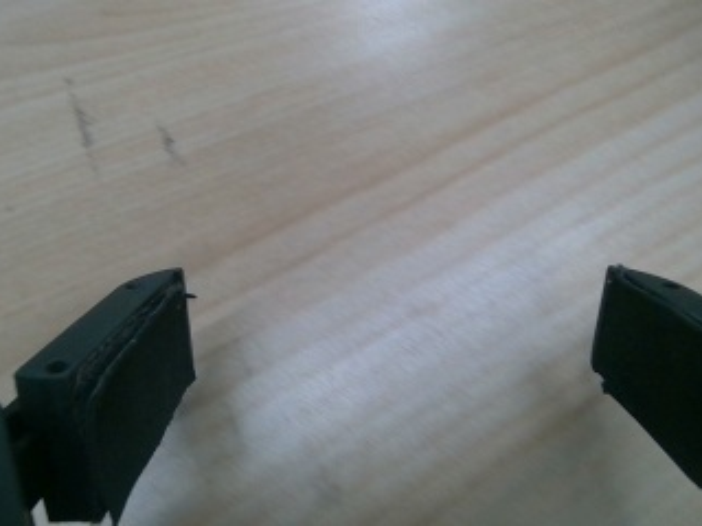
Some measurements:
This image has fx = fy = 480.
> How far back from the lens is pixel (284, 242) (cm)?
12.1 cm
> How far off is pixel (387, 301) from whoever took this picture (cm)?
11.4 cm
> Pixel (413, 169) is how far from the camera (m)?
0.131 m
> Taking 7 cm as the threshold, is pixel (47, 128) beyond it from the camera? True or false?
true
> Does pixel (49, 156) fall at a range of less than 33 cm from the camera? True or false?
true
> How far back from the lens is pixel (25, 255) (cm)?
11.9 cm
